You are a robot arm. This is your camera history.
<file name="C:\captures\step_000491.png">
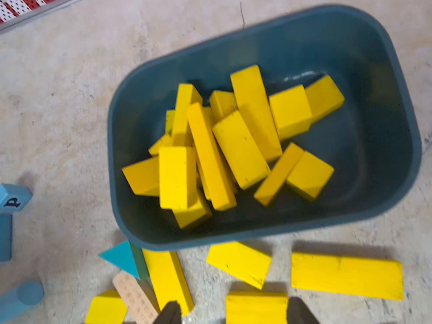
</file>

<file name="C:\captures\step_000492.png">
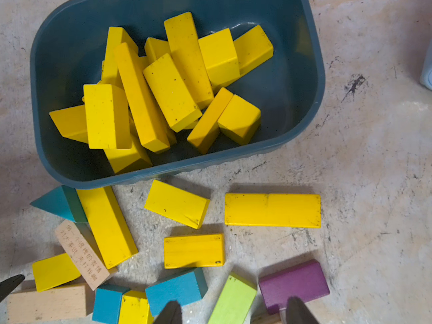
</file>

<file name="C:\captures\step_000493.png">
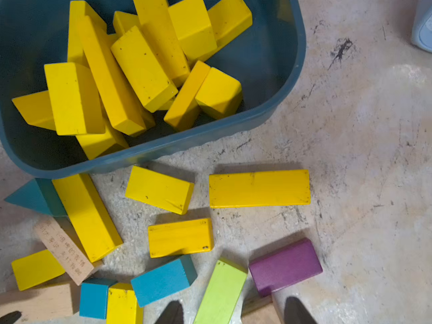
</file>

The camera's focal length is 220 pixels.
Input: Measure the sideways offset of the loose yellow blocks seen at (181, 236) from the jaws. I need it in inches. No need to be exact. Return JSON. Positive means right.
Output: {"right_in": -2}
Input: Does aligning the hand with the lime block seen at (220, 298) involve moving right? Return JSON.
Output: {"value": false}
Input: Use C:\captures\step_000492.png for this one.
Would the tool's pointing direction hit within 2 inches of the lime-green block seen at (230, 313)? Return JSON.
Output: {"value": false}
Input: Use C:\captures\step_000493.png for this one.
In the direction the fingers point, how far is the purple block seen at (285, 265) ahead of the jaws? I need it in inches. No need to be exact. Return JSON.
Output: {"value_in": 3}
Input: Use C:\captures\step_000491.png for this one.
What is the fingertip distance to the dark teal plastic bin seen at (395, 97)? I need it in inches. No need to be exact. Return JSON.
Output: {"value_in": 7}
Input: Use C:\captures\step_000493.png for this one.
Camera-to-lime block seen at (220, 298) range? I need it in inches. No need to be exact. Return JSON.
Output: {"value_in": 8}
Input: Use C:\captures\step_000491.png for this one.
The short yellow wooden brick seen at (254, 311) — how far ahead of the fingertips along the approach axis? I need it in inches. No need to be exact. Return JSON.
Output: {"value_in": 3}
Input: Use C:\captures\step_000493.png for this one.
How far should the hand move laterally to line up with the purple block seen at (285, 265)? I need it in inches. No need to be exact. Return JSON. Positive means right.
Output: {"right_in": 2}
